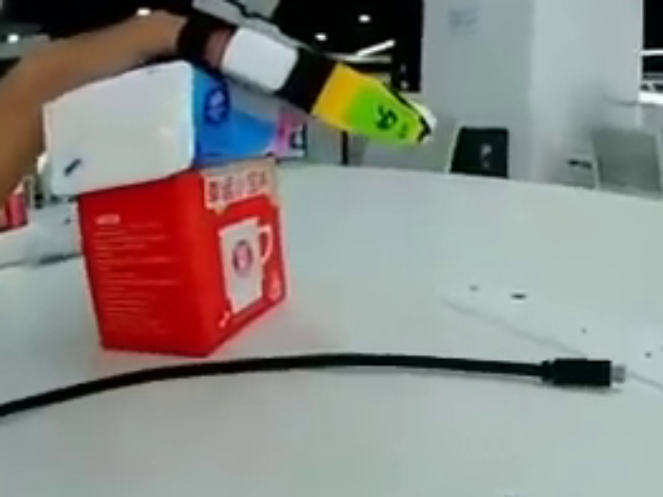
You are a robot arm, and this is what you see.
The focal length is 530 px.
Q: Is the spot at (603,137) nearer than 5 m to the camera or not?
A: yep
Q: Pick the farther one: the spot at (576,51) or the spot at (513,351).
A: the spot at (576,51)
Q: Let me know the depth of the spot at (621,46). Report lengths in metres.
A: 2.77 m
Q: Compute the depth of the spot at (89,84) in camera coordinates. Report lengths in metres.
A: 0.25 m
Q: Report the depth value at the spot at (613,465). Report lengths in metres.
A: 0.15 m
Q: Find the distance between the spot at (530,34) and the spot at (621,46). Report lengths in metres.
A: 0.73 m
